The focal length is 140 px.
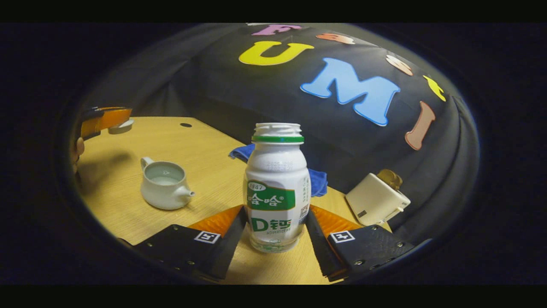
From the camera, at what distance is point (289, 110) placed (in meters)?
0.494

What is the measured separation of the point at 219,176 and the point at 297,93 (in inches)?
16.75

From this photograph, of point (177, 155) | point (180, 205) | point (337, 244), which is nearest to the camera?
point (337, 244)

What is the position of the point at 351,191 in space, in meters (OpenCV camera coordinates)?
(0.344, 0.173, 0.526)

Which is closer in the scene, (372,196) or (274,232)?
(274,232)

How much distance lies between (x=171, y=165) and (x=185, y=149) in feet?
0.656

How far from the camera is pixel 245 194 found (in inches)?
4.42

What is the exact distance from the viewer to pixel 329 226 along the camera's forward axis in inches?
3.62

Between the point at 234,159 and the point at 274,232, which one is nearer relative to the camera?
the point at 274,232

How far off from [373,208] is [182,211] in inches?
20.28

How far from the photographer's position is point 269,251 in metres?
0.116

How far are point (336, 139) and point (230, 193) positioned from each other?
0.434 m

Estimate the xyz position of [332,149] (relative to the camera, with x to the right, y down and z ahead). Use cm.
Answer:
(23.1, -3.8, 50.8)

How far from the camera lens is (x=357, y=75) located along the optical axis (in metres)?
0.363

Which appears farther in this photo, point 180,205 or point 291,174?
point 180,205

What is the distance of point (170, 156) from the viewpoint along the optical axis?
0.274 meters

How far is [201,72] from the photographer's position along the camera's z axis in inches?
18.68

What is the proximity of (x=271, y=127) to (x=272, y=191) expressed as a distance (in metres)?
0.053

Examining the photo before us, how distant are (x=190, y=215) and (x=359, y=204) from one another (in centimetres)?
53.5

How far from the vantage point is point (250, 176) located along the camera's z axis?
0.102m

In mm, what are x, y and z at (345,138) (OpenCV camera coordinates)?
(274, -82, 475)

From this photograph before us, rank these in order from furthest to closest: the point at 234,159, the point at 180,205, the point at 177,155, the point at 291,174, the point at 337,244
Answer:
the point at 234,159, the point at 177,155, the point at 180,205, the point at 291,174, the point at 337,244

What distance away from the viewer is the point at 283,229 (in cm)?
10.6
